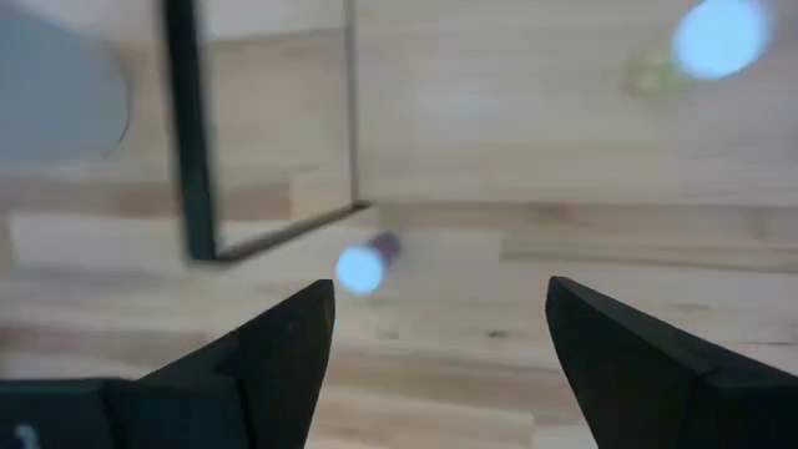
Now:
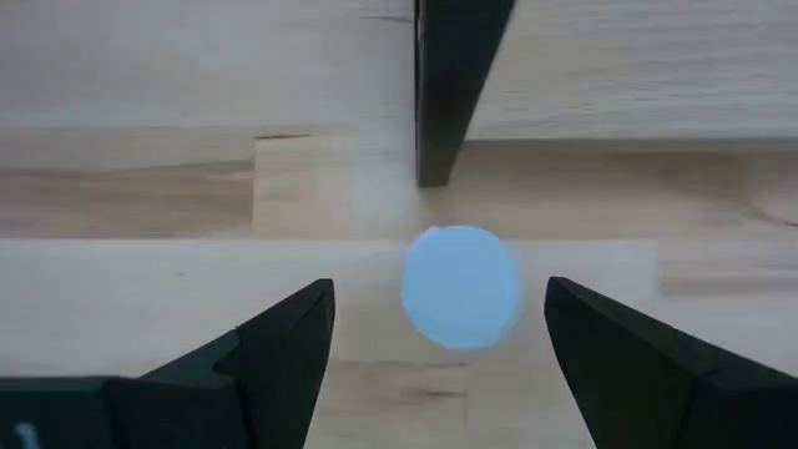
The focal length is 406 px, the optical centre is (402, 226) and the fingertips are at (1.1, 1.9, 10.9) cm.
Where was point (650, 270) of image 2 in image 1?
[498, 248]
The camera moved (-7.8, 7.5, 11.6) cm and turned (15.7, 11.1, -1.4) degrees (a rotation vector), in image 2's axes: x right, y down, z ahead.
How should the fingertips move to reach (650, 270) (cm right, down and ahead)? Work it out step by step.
Match in image 1: (498, 248)
Lens distortion: small
Corrected for the turn = (498, 248) rotated by (-15.7, -11.1, 1.4) degrees = (418, 364)
Shift in x = 418 - 650 = -232 px
Pixels from centre = 418 - 402 = 16 px
Depth = (focal length · move right - pixels from centre · move ahead) / shift = (406 · (-7.8) - 16 · 11.6) / (-232) = (-3166.8 - 185.6) / (-232) = -3352.4 / (-232) = 14.5 cm
Right of the camera = (x - centre x) · depth / focal length = (650 - 402) · 14.5 / 406 = 8.9 cm
Down from the camera = (y - centre y) · depth / focal length = (270 - 226) · 14.5 / 406 = 1.6 cm
From the fingertips = (right, down, depth) - fingertips = (8.9, 1.6, 14.5) - (1.1, 1.9, 10.9) = (7.8, -0.3, 3.6) cm
If I closed now, would that point be between the fingertips? no
